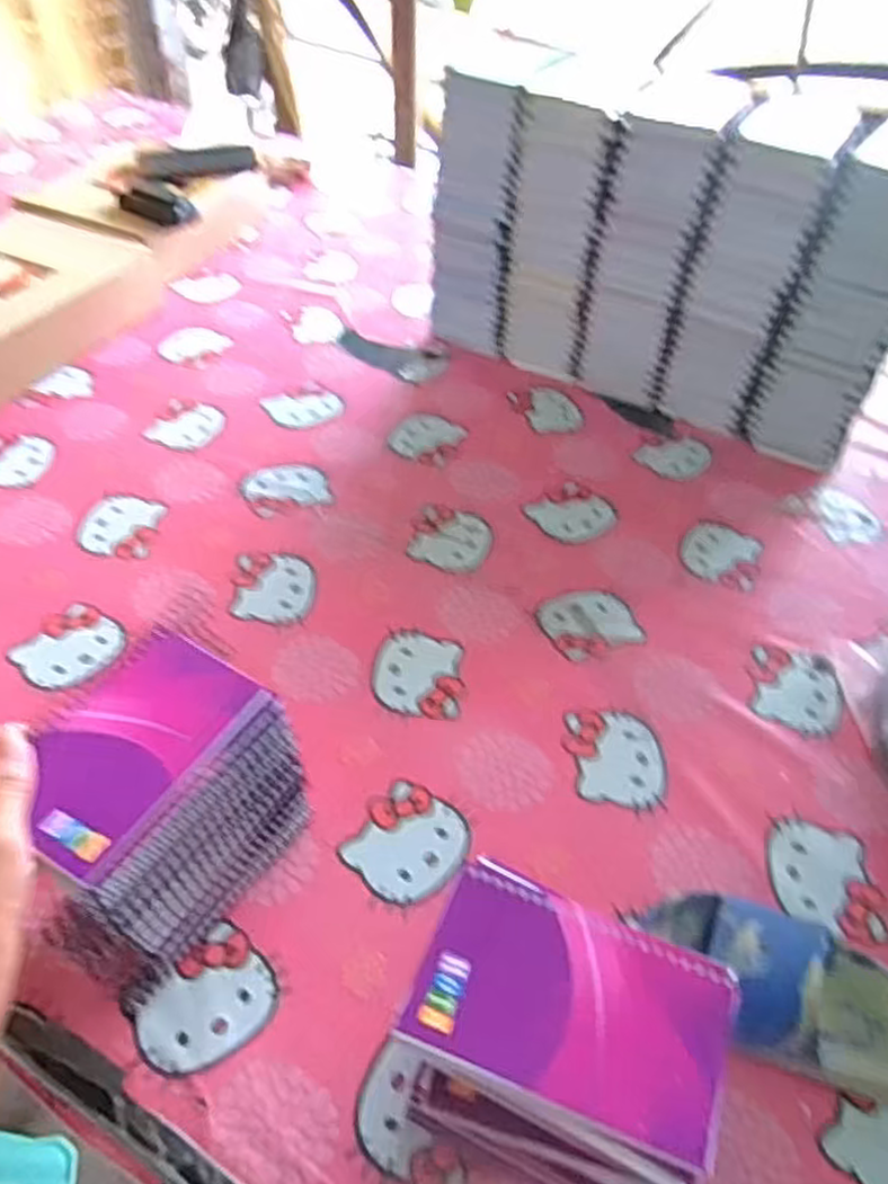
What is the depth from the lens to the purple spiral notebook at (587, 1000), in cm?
34.5
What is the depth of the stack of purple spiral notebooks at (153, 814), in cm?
46.3
